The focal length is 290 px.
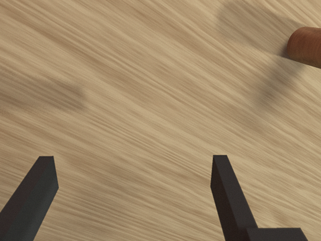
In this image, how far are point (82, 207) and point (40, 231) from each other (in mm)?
37

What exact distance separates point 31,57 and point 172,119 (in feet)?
0.327

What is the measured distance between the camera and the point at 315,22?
20.2 cm

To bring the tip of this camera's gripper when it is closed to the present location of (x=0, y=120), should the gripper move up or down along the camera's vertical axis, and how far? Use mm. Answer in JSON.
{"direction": "up", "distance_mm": 23}

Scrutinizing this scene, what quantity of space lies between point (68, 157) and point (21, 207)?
0.106 meters

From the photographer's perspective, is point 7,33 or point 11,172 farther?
point 11,172

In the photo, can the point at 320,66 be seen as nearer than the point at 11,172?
Yes

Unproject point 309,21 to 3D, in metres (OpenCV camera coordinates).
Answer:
(0.102, -0.068, 0.201)

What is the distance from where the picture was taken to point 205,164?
228 millimetres

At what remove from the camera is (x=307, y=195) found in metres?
0.260

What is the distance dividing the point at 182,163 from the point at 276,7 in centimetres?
12.6

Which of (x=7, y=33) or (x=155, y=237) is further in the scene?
(x=155, y=237)

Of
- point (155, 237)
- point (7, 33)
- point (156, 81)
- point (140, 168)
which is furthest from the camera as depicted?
point (155, 237)

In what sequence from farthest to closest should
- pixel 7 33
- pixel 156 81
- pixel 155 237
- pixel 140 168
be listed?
pixel 155 237 > pixel 140 168 > pixel 156 81 > pixel 7 33

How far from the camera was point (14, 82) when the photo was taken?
180mm

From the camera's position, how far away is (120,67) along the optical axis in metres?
0.188

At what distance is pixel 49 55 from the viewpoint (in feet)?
0.583

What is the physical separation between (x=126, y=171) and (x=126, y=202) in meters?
0.028

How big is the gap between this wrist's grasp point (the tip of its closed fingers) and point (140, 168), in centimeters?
8.3

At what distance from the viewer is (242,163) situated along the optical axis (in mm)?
235

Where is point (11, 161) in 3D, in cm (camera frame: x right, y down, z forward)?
(-10.1, 2.8, 19.8)

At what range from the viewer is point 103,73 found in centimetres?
18.8

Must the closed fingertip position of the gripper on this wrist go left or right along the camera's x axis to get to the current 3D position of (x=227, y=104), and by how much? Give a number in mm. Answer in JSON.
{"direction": "right", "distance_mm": 61}

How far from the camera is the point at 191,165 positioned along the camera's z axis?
0.742ft

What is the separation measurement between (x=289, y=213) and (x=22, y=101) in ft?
0.786

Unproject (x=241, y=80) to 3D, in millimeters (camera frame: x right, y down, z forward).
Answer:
(57, -28, 208)

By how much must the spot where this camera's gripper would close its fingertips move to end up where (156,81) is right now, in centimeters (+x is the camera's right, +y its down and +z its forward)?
(0.9, -5.0, 6.0)
